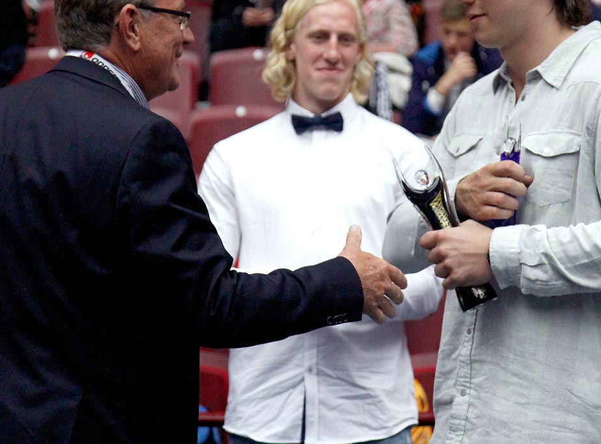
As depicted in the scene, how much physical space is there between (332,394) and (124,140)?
41.1 inches

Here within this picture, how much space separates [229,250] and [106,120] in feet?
3.07

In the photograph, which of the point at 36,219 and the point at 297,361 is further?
the point at 297,361

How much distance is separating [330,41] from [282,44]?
0.17m

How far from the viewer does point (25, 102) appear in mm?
1884

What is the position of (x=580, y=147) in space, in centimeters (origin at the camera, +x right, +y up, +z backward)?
(48, 13, -177)

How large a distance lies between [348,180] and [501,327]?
906mm

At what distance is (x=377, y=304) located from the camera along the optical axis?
6.60ft

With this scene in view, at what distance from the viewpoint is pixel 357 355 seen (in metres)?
2.60

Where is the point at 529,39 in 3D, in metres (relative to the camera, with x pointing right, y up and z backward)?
(0.43, 0.34, -1.91)

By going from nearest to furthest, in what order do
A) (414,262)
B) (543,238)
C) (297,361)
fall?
(543,238), (414,262), (297,361)

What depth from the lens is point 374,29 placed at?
591 centimetres

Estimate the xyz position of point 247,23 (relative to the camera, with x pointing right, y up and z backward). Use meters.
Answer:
(-0.33, 1.23, -6.39)

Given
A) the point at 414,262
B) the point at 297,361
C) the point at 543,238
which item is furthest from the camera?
the point at 297,361

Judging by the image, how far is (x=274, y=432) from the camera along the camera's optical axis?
100 inches

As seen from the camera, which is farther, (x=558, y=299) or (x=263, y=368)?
(x=263, y=368)

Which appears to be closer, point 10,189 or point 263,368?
point 10,189

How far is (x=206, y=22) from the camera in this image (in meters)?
6.80

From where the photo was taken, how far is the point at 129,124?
5.88ft

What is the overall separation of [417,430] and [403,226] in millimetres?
1488

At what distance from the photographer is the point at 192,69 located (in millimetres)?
5782

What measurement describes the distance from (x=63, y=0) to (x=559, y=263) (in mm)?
1050

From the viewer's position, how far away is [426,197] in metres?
1.85
